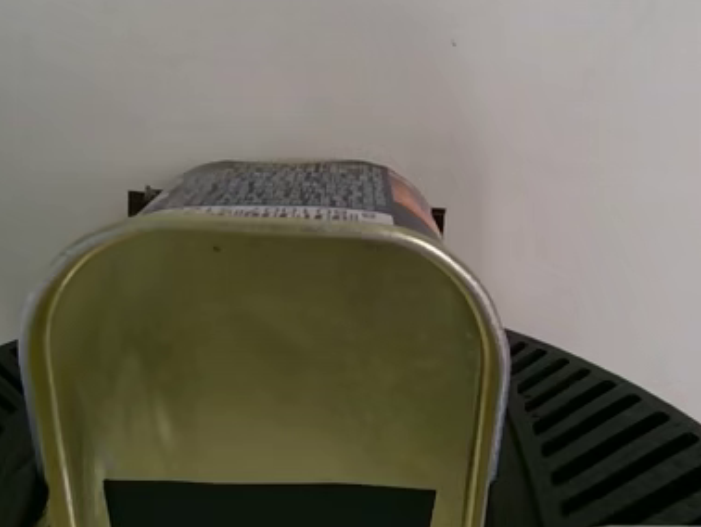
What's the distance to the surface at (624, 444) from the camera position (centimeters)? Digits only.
9.1
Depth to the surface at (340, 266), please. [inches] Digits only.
3.4
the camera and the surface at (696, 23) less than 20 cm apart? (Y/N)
Y
